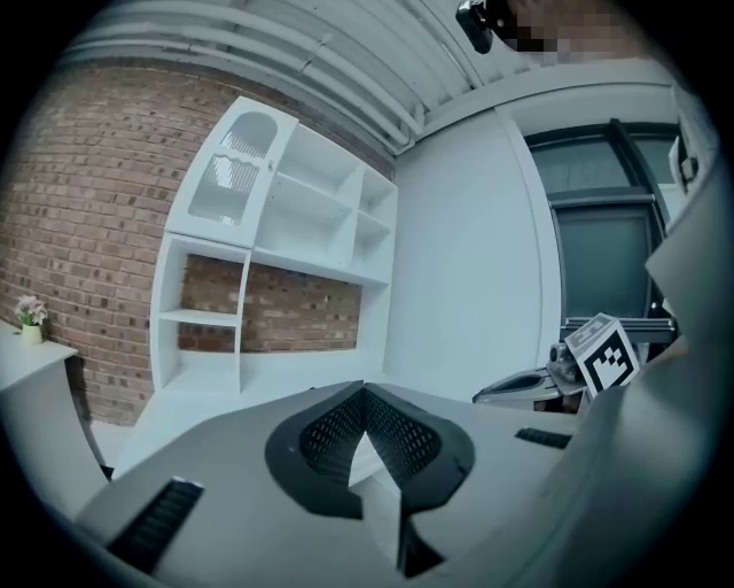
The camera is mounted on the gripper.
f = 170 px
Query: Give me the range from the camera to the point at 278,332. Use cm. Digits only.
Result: 86.4
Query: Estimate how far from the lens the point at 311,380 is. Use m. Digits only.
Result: 0.710
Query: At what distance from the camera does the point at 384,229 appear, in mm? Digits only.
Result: 991
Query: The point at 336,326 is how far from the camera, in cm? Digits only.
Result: 111.4
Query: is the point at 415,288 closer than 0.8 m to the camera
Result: No.
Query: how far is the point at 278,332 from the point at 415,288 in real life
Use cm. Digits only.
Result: 93.6
